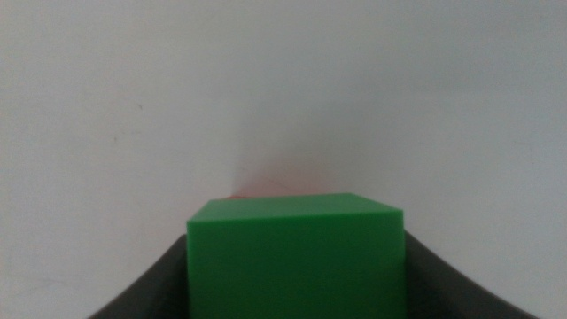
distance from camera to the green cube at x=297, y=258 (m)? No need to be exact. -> Measured from the camera, the green cube at x=297, y=258 is 0.10m away.
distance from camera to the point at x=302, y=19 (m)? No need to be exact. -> Measured from the camera, the point at x=302, y=19 is 0.20m away.
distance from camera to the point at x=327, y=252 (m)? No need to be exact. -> Measured from the camera, the point at x=327, y=252 is 0.10m away.
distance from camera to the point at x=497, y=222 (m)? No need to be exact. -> Measured from the camera, the point at x=497, y=222 is 0.20m away.
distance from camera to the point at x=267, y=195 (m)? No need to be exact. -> Measured from the camera, the point at x=267, y=195 is 0.19m away.
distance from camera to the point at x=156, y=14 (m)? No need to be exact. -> Measured from the camera, the point at x=156, y=14 is 0.20m away.
